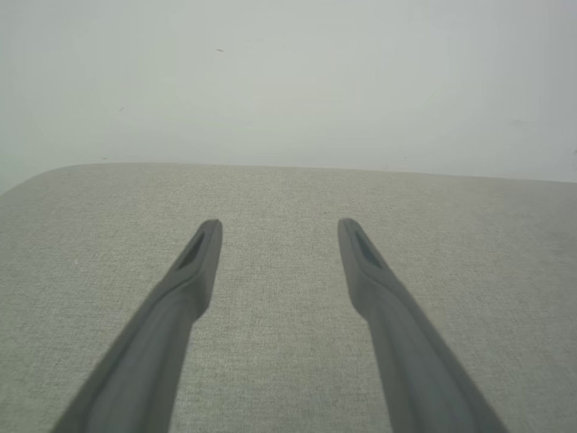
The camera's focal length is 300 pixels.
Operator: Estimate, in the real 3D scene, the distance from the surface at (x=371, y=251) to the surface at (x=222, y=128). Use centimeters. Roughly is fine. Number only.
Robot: 60
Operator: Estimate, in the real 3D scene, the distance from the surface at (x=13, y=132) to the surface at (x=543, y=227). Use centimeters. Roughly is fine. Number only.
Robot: 99
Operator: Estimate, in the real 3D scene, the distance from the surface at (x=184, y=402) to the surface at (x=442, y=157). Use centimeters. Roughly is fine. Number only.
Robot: 69
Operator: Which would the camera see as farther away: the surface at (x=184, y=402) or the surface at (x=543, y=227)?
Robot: surface at (x=543, y=227)
